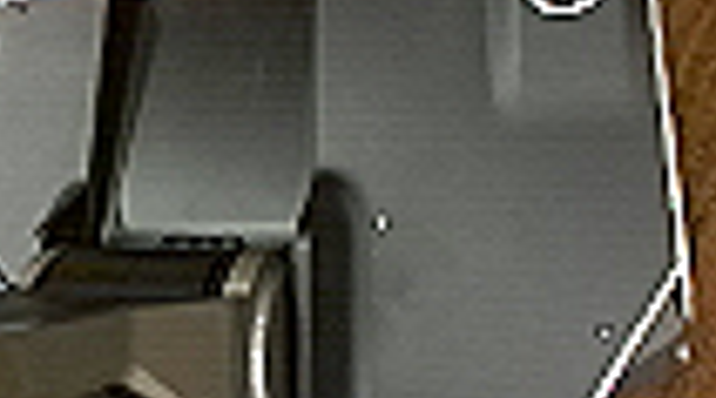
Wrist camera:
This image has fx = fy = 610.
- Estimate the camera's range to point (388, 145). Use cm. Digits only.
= 42.4
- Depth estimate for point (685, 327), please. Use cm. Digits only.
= 39.1
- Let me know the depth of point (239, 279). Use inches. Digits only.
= 14.0
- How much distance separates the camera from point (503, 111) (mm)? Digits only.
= 416
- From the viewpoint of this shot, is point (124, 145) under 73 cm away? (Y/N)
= Y
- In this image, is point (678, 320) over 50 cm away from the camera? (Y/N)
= N
